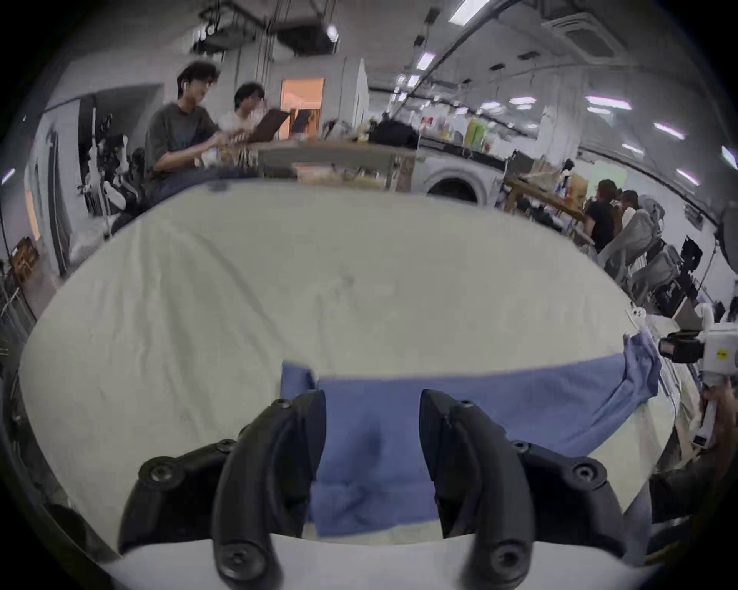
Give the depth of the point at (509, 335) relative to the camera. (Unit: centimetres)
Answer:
26.8 cm
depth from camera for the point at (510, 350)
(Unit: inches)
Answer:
9.7 in
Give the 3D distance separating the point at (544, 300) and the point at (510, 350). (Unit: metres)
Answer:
0.209 m
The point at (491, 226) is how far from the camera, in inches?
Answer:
26.0 in
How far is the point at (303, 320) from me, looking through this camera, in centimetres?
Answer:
24.6 cm
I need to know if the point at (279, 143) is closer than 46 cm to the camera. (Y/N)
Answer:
N
